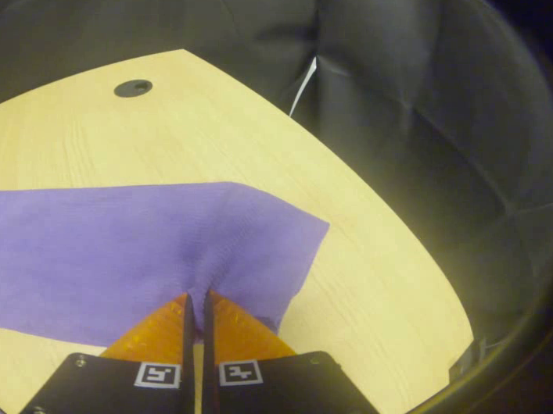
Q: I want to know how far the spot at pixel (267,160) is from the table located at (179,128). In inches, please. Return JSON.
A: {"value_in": 3.6}
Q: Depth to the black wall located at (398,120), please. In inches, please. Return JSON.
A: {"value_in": 16.5}
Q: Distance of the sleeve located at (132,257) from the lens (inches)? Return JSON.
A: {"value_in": 5.5}
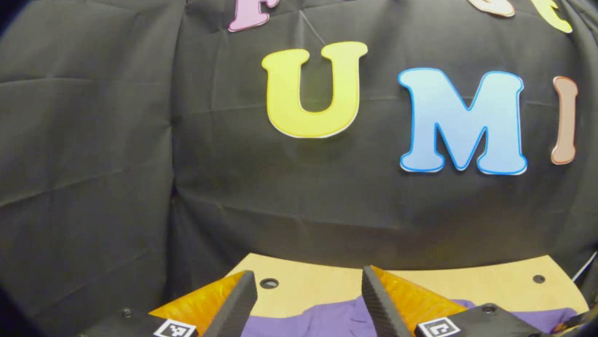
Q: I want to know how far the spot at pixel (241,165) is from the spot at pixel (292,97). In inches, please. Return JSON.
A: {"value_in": 12.6}
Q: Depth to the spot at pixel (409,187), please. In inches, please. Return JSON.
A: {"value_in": 24.1}
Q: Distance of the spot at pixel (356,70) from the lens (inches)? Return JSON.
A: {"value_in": 24.7}
